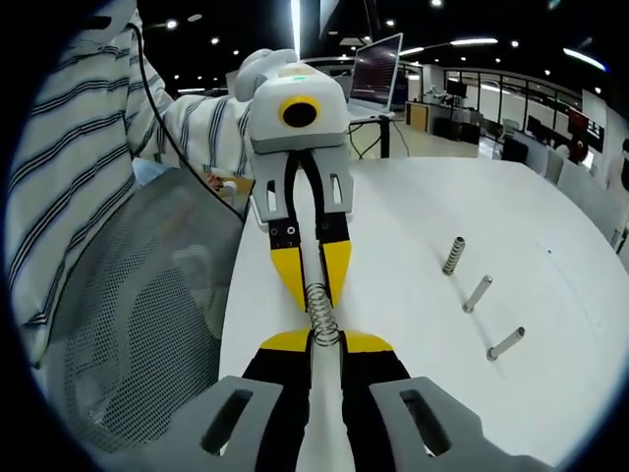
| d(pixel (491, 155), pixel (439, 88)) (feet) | 8.2 |
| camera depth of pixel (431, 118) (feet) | 12.2 |
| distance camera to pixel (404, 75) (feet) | 13.1 |
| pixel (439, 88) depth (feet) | 12.5 |
